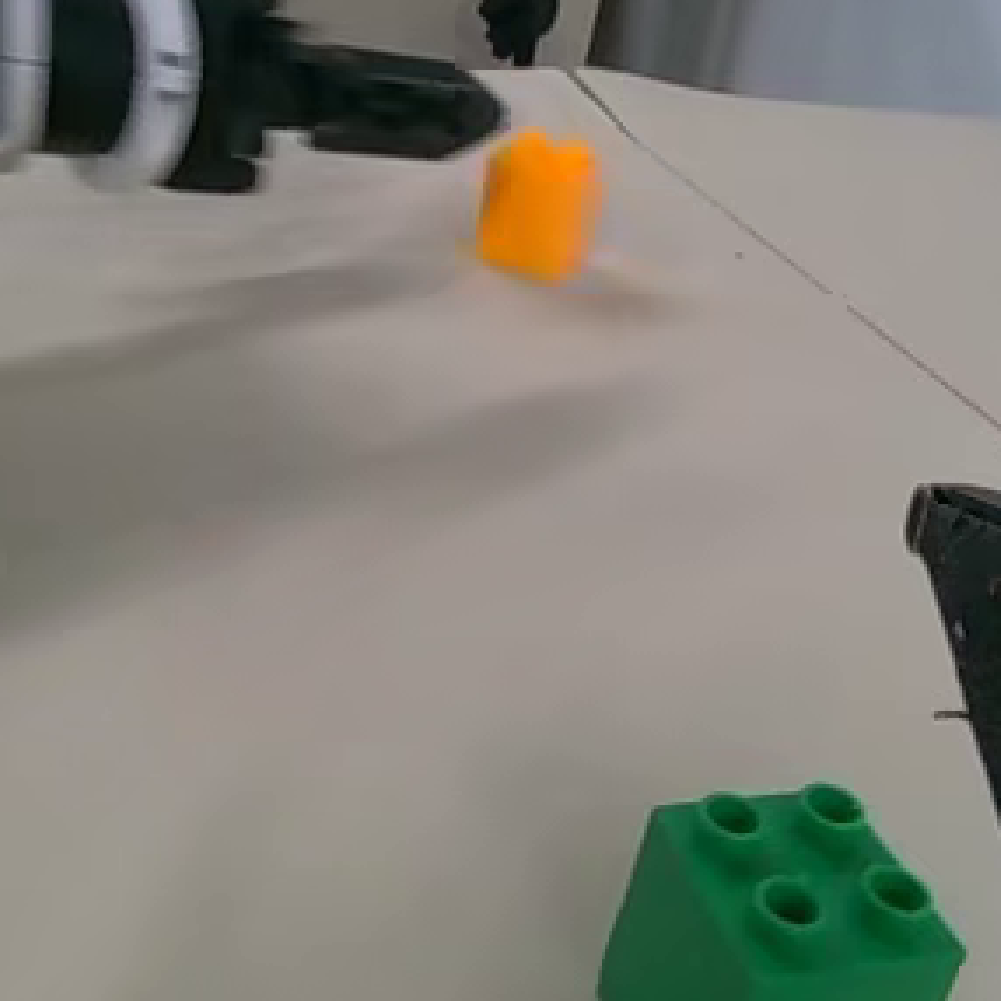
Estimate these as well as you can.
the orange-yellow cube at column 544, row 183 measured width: 3.8 centimeters
